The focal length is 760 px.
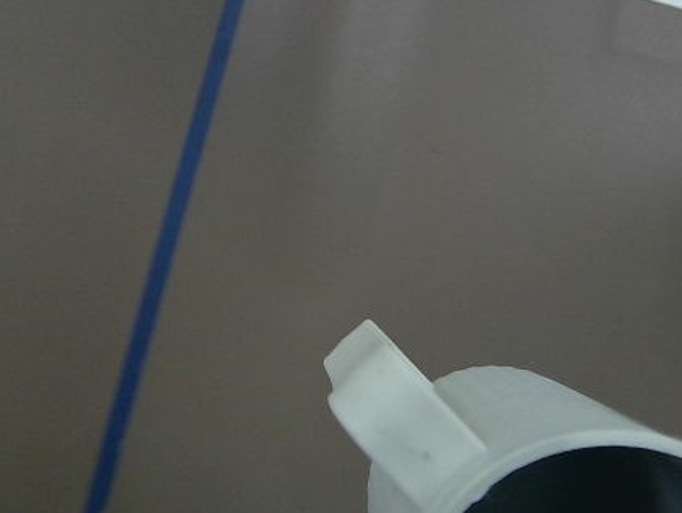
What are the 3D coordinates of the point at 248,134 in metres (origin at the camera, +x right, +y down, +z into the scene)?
(-0.048, -0.063, 0.387)

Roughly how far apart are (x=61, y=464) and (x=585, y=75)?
0.333m

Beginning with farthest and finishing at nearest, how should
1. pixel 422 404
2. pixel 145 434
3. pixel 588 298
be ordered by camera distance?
1. pixel 588 298
2. pixel 145 434
3. pixel 422 404

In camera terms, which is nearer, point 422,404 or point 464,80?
point 422,404

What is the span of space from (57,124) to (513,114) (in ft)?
0.773

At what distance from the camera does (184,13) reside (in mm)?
388

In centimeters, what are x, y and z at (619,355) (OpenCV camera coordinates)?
(14.5, 5.2, 39.7)

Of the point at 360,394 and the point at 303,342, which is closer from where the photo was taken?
the point at 360,394

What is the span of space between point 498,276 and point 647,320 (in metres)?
0.083

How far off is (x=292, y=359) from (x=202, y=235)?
3.01 inches

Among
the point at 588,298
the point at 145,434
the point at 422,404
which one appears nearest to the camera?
the point at 422,404

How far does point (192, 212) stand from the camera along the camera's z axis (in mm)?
382

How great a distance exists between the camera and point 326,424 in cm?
38.0

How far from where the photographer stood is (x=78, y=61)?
0.382 m

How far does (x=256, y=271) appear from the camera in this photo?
38.3 cm

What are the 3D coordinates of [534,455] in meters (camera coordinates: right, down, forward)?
(0.042, 0.043, 0.167)

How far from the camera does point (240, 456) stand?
0.376 meters

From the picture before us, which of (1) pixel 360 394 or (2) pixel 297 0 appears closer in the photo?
(1) pixel 360 394

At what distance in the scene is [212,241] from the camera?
0.382m

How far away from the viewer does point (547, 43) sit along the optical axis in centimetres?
40.5

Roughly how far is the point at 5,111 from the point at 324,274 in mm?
179

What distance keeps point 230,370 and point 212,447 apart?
1.47 inches

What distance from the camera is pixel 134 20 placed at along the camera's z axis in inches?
15.17
